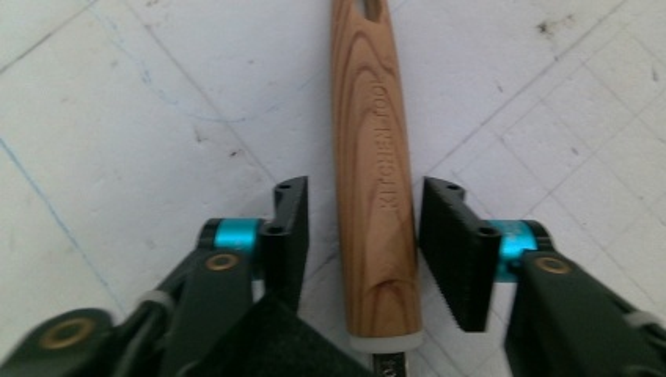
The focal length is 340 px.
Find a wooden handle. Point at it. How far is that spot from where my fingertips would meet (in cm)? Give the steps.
Where the fingertips would meet: pixel (362, 211), depth: about 11.4 cm
Wooden handle: pixel (376, 217), depth: about 9.4 cm
Forward = object depth - fingertip depth = 9.4 - 11.4 = -2.0 cm
Right of the fingertips: about 0.2 cm
Down from the fingertips: about 0.0 cm
Total distance = sqrt(forward^2 + right^2 + down^2) = sqrt((-2.0)^2 + 0.2^2 + 0.0^2) = 2.0 cm
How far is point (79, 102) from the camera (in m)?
0.118
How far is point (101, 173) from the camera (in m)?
0.114
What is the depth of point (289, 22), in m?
0.120
